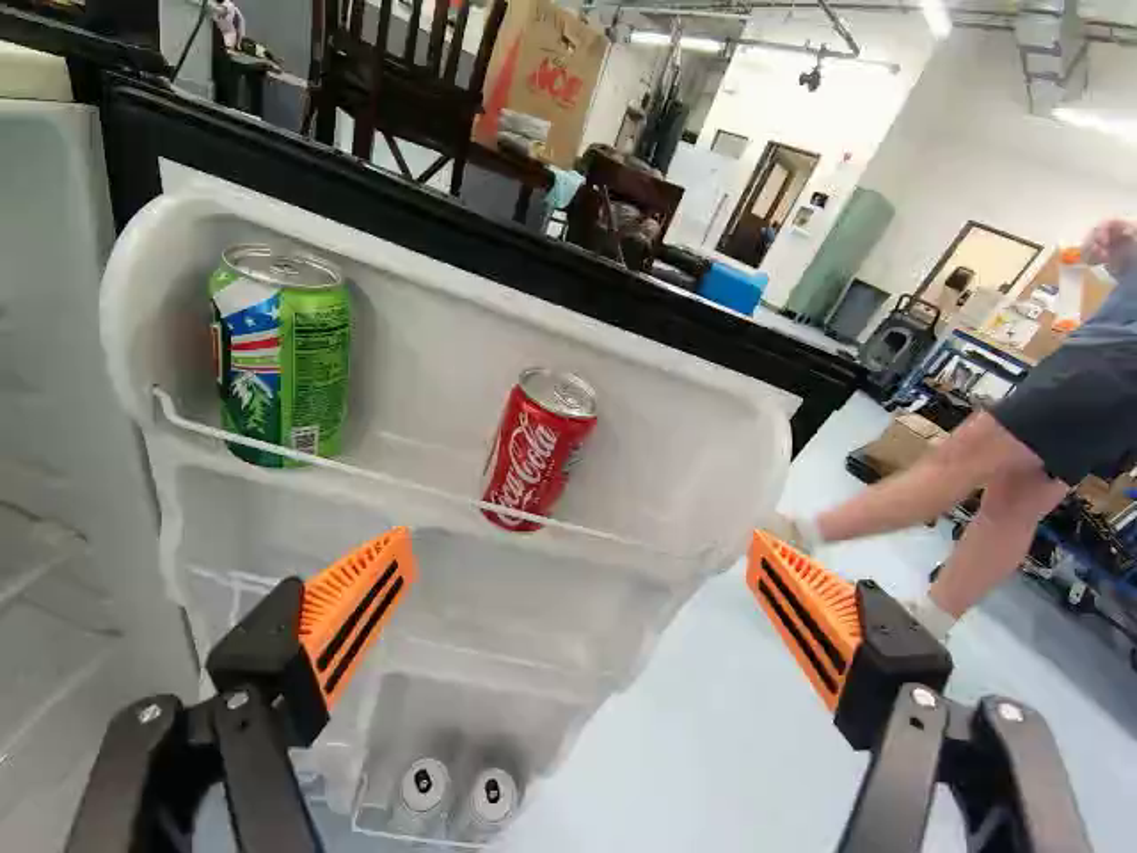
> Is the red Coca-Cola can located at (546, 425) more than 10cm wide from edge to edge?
No
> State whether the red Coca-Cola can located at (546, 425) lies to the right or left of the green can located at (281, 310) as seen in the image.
Right
